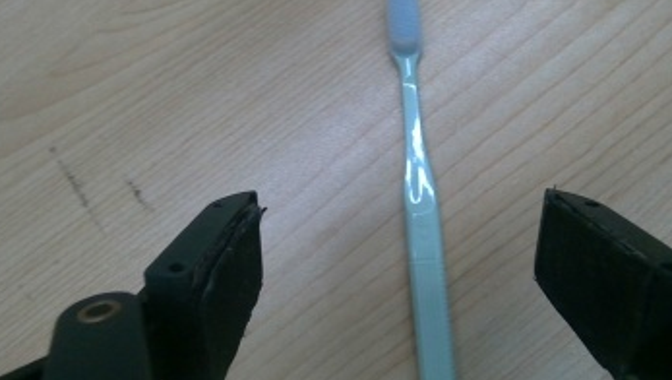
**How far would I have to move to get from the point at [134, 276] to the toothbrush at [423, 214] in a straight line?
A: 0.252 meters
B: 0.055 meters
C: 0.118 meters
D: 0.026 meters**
C

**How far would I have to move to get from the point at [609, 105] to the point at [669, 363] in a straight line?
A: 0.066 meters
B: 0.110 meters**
B

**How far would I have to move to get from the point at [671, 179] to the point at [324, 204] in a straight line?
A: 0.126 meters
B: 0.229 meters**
A

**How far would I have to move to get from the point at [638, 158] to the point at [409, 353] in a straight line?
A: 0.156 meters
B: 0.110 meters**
B

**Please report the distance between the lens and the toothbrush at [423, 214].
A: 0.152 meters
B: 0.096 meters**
A

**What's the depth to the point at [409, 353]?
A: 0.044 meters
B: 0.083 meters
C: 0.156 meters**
C

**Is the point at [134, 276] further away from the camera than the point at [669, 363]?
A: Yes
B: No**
A

